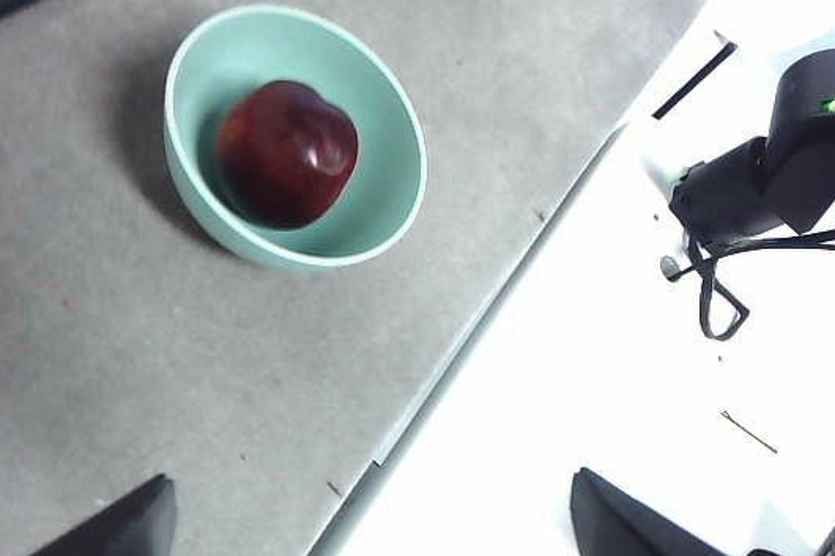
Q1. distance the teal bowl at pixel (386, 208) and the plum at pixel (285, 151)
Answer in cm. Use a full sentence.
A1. The teal bowl and the plum sit about 6.2 cm from each other.

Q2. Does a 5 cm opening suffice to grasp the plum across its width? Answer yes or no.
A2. No.

